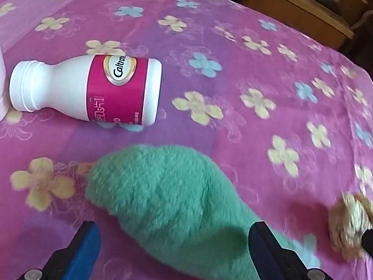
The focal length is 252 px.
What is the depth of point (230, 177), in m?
0.187
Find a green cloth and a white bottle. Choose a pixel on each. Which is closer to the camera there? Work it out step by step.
Green cloth: at (173, 206), depth ≈ 11.6 cm
White bottle: at (87, 90), depth ≈ 14.8 cm
Compare the depths: 11.6 < 14.8
Closer: green cloth
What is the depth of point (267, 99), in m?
0.252
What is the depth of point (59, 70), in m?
0.151
